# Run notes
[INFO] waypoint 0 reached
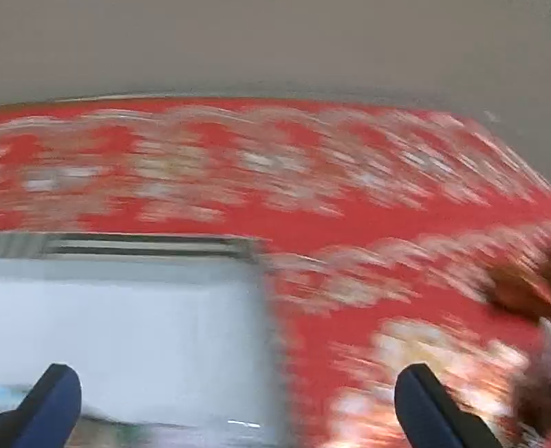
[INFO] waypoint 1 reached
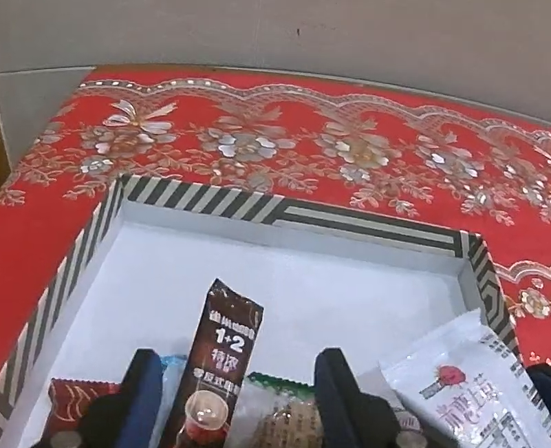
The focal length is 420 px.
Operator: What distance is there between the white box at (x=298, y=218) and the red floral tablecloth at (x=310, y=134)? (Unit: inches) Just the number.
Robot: 6.4
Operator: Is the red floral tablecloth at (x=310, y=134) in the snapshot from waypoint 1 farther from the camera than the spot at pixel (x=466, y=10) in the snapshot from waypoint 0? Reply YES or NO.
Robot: NO
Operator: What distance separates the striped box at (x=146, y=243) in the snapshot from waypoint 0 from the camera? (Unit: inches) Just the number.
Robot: 9.5
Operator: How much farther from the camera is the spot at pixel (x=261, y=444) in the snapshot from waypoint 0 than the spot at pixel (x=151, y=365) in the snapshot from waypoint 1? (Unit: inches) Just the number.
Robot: 2.7
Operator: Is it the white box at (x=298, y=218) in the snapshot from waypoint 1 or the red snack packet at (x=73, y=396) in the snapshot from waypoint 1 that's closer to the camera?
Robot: red snack packet
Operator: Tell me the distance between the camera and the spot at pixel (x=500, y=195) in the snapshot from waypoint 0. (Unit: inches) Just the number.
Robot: 18.4
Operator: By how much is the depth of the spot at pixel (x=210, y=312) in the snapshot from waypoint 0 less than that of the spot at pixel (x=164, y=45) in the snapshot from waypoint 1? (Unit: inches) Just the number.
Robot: 9.2
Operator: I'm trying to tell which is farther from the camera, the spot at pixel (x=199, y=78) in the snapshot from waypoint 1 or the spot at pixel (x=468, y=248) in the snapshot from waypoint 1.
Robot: spot at pixel (x=199, y=78) in the snapshot from waypoint 1
